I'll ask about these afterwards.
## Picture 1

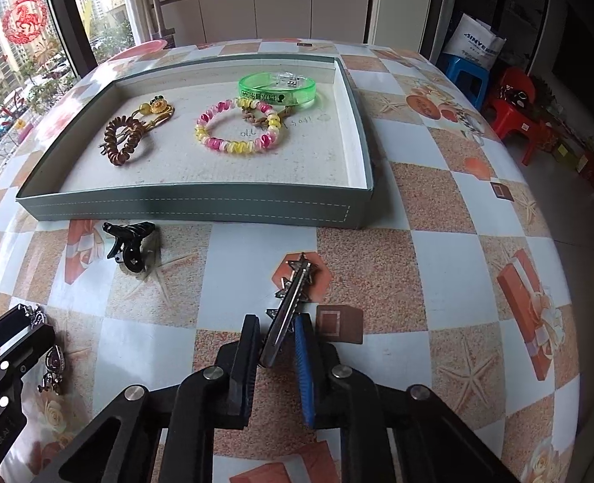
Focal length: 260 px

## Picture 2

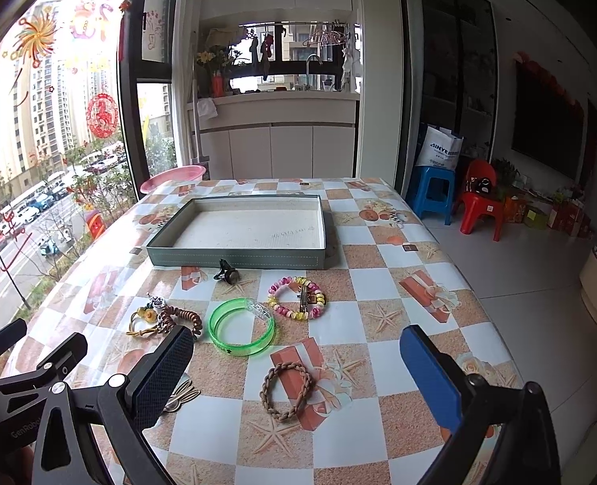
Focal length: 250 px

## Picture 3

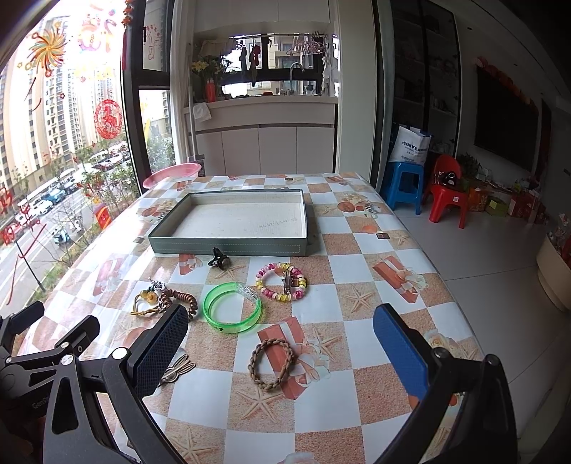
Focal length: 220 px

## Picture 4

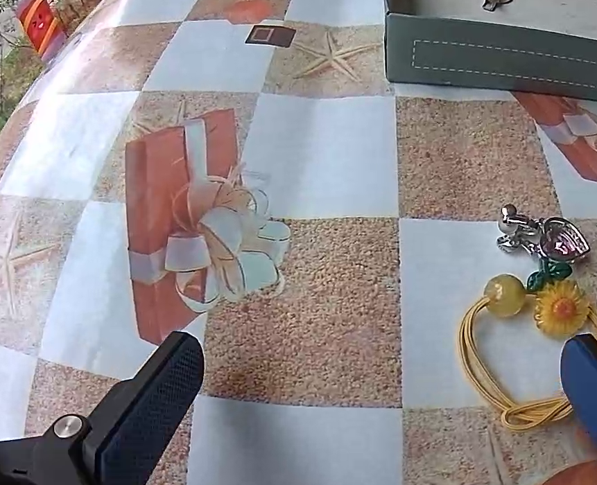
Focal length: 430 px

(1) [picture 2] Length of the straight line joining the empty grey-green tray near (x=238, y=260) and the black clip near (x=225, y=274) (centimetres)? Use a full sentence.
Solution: The Euclidean distance from the empty grey-green tray near (x=238, y=260) to the black clip near (x=225, y=274) measures 3.3 cm.
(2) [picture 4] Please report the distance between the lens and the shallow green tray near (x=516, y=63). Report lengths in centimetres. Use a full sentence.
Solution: The shallow green tray near (x=516, y=63) appears at a camera distance of 16.1 cm.
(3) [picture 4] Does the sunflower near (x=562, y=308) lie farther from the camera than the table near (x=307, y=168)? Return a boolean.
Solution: False
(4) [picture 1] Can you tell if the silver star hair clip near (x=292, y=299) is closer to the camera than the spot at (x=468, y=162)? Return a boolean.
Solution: True
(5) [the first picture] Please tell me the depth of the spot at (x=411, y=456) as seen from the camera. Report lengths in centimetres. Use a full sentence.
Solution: The distance between the lens and the spot at (x=411, y=456) is 4.9 cm.
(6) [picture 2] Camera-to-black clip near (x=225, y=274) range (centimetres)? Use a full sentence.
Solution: The estimated depth of the black clip near (x=225, y=274) from the camera is 32.7 cm.
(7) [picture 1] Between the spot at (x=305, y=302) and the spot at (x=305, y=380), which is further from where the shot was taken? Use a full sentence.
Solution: Between the spot at (x=305, y=302) and the spot at (x=305, y=380), the one that lies farther from the camera is the spot at (x=305, y=302).
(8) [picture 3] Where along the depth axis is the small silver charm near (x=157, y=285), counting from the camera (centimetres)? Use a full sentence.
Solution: The small silver charm near (x=157, y=285) lies at roughly 30.2 cm from the camera.
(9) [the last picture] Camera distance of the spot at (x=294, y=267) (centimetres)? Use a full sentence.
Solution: From where the picture was taken, the spot at (x=294, y=267) is about 14.5 cm away.
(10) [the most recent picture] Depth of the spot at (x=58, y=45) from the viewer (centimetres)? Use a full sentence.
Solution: The spot at (x=58, y=45) appears at a camera distance of 80.0 cm.
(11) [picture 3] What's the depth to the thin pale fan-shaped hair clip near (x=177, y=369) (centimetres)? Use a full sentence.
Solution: The camera is separated from the thin pale fan-shaped hair clip near (x=177, y=369) by 19.7 cm.
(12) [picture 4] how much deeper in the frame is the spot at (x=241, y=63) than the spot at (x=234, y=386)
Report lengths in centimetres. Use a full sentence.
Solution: The range offset of the spot at (x=241, y=63) beyond the spot at (x=234, y=386) is 7.7 cm.
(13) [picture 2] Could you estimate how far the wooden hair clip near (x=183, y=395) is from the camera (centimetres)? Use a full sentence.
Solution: The camera is separated from the wooden hair clip near (x=183, y=395) by 18.7 cm.
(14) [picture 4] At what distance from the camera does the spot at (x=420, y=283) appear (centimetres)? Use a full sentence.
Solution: Looking through the camera, the spot at (x=420, y=283) is about 13.5 cm away.
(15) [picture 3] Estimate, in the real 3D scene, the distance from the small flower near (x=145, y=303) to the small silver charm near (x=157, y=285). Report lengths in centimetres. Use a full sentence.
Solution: From the small flower near (x=145, y=303) to the small silver charm near (x=157, y=285) it is 3.8 cm.
